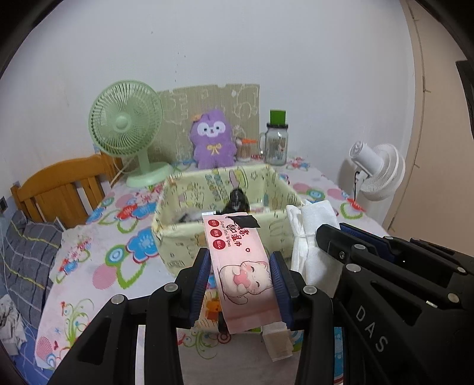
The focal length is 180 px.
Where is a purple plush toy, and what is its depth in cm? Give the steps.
Location: (213, 139)
Edges: (191, 142), (232, 136)
Apparent span = √((232 - 191)² + (142 - 136)²) = 41 px
True span ≈ 13.2 cm
Distance = focal length · true span / apparent span = 180 · 13.2 / 41 = 58.0 cm
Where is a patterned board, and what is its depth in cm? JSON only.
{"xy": [207, 104], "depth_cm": 57.1}
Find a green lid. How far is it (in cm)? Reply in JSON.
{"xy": [278, 117], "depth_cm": 51.4}
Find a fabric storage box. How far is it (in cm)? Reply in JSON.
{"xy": [178, 237], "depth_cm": 19.4}
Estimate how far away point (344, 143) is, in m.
0.744
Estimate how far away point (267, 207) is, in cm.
34.7
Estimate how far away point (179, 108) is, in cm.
55.9
